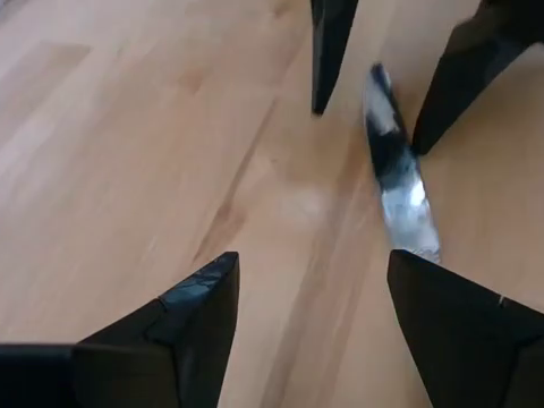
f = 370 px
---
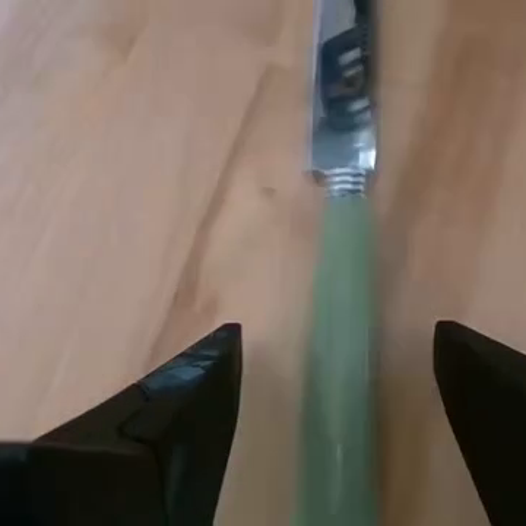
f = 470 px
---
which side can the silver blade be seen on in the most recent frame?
Right
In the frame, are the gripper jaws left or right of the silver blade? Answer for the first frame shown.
Left
